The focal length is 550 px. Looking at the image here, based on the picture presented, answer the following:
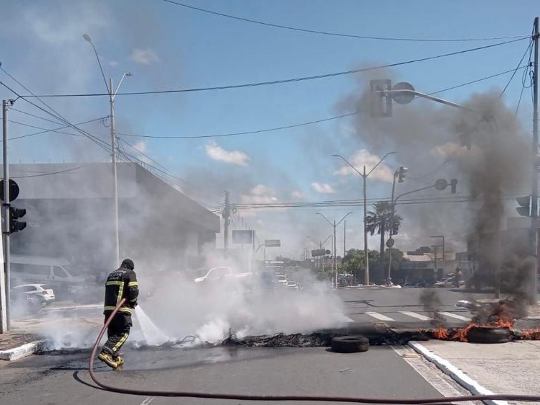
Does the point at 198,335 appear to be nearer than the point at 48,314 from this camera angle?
Yes

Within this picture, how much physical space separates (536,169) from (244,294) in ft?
29.2

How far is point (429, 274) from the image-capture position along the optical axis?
47322 mm

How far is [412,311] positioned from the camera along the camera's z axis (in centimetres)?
1753

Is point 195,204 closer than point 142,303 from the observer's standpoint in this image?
No

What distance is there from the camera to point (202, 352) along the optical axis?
9.58 m

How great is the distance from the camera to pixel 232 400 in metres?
6.18

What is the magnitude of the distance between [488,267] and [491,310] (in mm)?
1361

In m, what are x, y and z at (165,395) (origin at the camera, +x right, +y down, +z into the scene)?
(-1.21, 2.23, 6.35)

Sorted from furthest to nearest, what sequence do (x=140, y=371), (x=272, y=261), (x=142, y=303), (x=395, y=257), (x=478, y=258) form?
(x=395, y=257) > (x=272, y=261) > (x=142, y=303) > (x=478, y=258) > (x=140, y=371)

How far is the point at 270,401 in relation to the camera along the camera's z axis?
6.06 metres

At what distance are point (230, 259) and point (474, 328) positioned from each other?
12225 millimetres

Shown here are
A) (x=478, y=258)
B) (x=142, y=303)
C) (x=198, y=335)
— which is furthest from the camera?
(x=142, y=303)

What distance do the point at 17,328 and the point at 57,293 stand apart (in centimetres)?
1402

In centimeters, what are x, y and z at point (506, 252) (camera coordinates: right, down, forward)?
(555, 118, 1278)

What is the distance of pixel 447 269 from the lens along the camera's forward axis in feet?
102

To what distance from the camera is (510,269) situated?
12288 mm

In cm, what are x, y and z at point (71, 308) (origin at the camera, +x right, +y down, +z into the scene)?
(-716, 383, 1988)

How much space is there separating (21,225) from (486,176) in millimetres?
10725

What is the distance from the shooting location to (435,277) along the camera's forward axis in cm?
3699

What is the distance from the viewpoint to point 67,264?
84.8ft

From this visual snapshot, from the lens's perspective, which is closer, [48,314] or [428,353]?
[428,353]

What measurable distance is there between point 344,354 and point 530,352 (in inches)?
117
